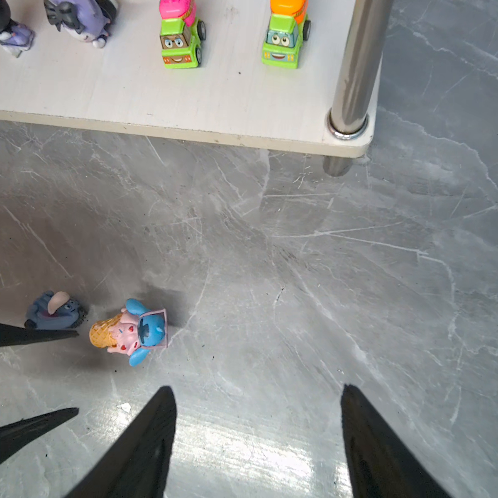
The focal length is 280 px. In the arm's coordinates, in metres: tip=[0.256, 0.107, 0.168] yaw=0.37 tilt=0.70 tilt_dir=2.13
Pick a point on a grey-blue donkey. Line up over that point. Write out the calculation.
Grey-blue donkey: pixel (54, 312)
Spot straight below the gripper: (283, 343)
Gap right in the picture: about -0.208 m
Gap up in the picture: about 0.027 m
Picture right, in the arm's axes = (cos(yaw), sin(yaw)) = (cos(0.37), sin(0.37)) = (0.932, 0.362)
Picture up, in the arm's axes = (-sin(yaw), cos(yaw)) = (-0.362, 0.932)
Move = gap right * picture right + gap up * picture up = -0.208 * (0.932, 0.362) + 0.027 * (-0.362, 0.932) = (-0.204, -0.050) m
Goal = tip + move = (0.256, 0.107) + (-0.204, -0.050) = (0.052, 0.057) m
Length of the move = sqrt((-0.204)^2 + (-0.050)^2) = 0.210 m
Lined up before moving (within 0.02 m)? 0.210 >= 0.02, so no
